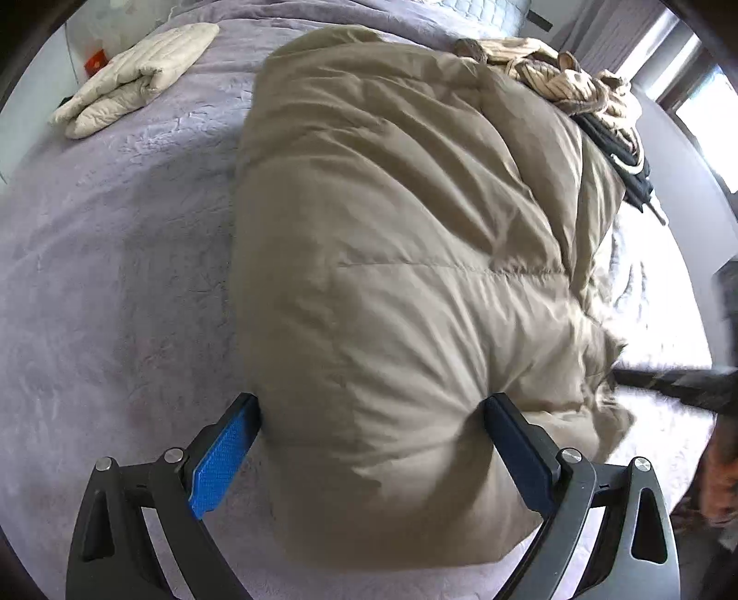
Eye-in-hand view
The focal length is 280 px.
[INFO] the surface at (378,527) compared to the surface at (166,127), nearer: the surface at (378,527)
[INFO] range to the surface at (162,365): 181mm
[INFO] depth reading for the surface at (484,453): 97mm
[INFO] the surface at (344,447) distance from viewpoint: 84mm
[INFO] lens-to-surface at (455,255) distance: 102mm
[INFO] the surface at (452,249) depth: 102mm
